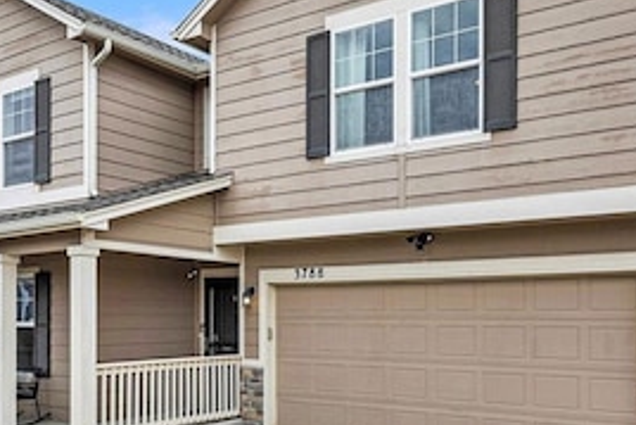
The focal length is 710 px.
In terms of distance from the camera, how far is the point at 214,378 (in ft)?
31.2

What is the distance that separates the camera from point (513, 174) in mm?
7327

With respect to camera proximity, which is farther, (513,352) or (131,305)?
(131,305)

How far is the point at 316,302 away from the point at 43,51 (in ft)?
18.0

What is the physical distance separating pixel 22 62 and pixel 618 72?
837 cm

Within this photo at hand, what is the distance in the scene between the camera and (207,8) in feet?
31.7

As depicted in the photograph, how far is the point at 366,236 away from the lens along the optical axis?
338 inches

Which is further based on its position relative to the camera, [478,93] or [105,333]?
[105,333]

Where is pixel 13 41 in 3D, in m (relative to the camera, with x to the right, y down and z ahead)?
(-4.66, -2.57, 11.05)

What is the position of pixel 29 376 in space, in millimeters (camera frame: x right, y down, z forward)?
(-4153, 2370, 9961)

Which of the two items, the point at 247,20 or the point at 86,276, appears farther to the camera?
the point at 247,20

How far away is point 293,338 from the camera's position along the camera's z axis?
951 centimetres

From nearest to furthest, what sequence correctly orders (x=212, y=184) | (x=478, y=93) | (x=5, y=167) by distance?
(x=478, y=93)
(x=212, y=184)
(x=5, y=167)

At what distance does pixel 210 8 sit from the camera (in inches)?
381

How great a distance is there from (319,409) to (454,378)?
1998 mm

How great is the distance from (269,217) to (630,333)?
4.40 metres

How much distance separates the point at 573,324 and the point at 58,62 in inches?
308

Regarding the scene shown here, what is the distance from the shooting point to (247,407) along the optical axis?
31.6 ft

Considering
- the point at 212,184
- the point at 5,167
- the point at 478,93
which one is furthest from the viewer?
the point at 5,167

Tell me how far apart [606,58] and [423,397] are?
4192mm

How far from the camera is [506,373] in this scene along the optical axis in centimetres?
776

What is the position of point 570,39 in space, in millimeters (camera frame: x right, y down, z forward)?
(2470, -1668, 7153)

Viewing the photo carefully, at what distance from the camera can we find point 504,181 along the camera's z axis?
24.2 ft
